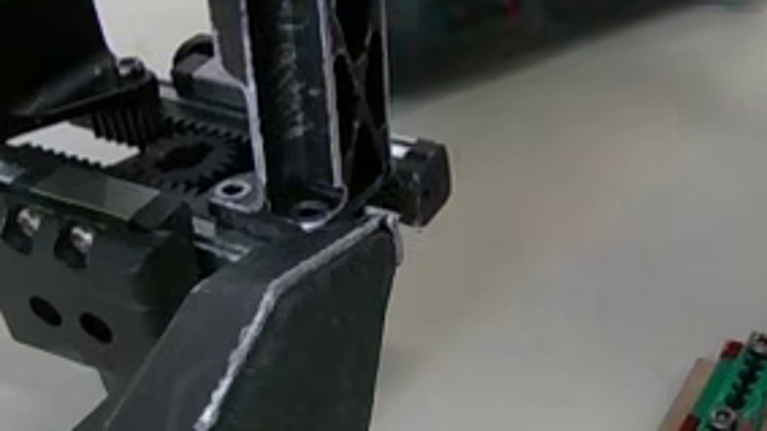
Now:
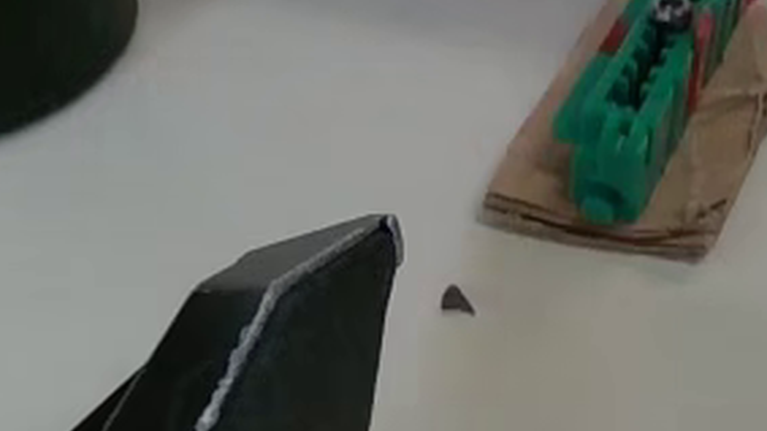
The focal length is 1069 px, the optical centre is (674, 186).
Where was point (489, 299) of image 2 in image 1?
out of view
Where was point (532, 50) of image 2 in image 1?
[632, 422]
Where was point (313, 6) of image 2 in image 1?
[487, 382]
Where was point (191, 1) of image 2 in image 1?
[407, 375]
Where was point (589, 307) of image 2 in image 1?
out of view
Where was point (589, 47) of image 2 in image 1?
out of view
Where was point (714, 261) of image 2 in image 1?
out of view
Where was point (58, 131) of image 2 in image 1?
out of view
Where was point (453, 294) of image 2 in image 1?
out of view
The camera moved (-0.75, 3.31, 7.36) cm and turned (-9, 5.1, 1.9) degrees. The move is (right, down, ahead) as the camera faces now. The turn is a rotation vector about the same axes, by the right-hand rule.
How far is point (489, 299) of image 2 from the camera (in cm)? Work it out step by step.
In image 1: out of view, so can't triangulate
Depth ≈ 11.9 cm
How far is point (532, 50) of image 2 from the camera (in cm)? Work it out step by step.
In image 1: (632, 422)
Lens distortion: small
Without the rotation = (632, 422) rotated by (9, -5.1, -1.9) degrees = (543, 254)
Shift in y = 254 - 50 = 204 px
Pixels from centre = 254 - 186 = 68 px
Depth = (focal length × move down - pixels from centre × move ahead) / shift = (1069 × 3.31 - 68 × 7.36) / 204 = (3538.39 - 500.48) / 204 = 3037.91 / 204 = 14.9 cm
